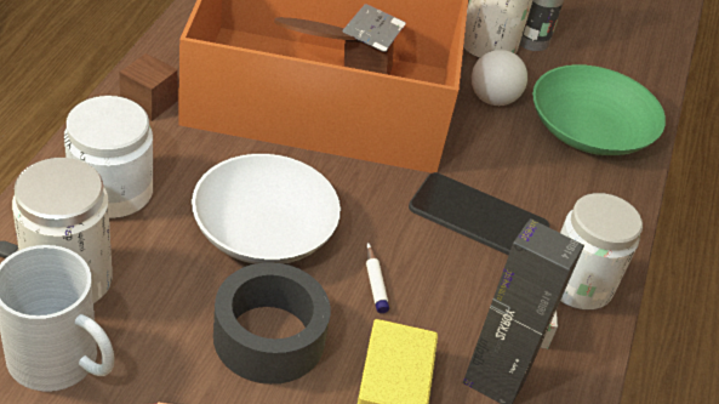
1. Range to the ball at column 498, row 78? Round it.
Approximately 48 inches.
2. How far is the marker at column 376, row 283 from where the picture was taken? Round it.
Approximately 40 inches.
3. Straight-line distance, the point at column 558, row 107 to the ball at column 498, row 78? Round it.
Approximately 4 inches.
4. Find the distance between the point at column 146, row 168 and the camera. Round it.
Approximately 41 inches.
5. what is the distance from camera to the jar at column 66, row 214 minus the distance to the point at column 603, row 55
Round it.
Approximately -20 inches.
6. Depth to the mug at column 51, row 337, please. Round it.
Approximately 33 inches.
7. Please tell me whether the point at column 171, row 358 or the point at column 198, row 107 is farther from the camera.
The point at column 198, row 107.
